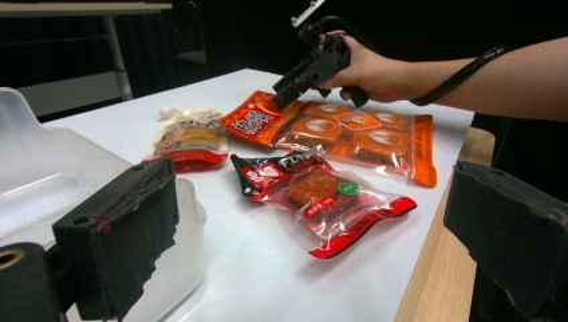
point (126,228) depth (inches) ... 2.6
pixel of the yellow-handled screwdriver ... Not in frame
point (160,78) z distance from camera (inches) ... 92.3
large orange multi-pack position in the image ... (362,137)
